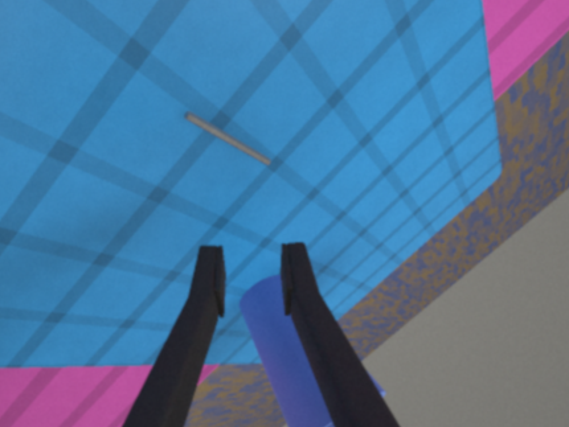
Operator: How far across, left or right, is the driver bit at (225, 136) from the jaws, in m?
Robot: left: 0.012 metres
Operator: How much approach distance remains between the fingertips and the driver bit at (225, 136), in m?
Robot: approximately 0.061 metres
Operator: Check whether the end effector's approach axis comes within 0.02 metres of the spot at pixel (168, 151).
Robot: no
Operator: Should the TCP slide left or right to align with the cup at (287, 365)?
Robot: right
